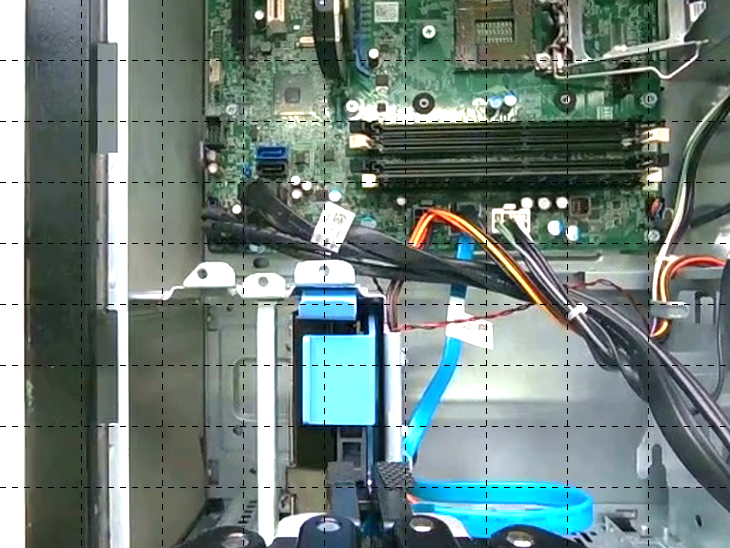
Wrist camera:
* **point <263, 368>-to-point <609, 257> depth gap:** 14.5 cm
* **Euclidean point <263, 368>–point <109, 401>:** 4.5 cm
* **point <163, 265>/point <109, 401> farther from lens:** point <163, 265>
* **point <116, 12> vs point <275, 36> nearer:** point <116, 12>
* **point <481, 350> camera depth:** 32.4 cm
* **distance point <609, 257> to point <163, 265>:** 23.3 cm
